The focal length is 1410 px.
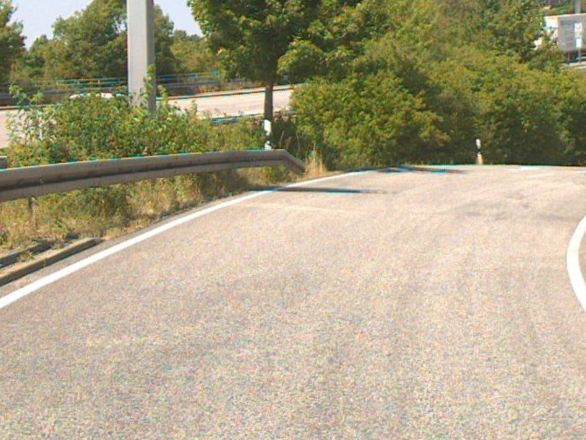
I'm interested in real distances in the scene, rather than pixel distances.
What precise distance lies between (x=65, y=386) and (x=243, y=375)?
1009 mm

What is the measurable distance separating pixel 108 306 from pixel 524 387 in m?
3.77

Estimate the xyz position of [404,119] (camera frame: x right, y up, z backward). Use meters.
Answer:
(3.39, 2.89, -42.94)

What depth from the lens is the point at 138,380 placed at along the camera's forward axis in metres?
7.87

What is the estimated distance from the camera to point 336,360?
8724 millimetres

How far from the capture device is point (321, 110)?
1678 inches

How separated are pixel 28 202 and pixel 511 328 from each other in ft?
23.3

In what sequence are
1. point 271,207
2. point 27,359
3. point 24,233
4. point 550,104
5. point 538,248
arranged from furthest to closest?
point 550,104
point 271,207
point 538,248
point 24,233
point 27,359

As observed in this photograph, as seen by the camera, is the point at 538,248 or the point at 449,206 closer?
the point at 538,248

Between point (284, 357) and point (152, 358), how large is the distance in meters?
0.83

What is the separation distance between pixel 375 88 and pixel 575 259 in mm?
28131

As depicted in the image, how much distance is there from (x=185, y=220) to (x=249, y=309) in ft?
24.8

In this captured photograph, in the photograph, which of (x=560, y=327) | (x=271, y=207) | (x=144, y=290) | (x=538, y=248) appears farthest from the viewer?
(x=271, y=207)

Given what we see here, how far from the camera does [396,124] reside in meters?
42.2

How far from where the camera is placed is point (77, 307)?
34.6 feet

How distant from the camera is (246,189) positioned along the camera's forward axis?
24.8 m

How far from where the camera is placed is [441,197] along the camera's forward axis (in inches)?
981

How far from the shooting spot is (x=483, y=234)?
17.9 m

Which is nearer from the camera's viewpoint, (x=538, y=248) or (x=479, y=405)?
(x=479, y=405)

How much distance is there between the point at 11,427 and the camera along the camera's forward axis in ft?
22.3

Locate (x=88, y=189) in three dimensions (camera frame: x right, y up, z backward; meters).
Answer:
(-2.41, 0.34, -16.71)

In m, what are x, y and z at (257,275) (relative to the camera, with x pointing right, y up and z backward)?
(-0.33, -0.47, -12.83)

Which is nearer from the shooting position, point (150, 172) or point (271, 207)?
point (150, 172)
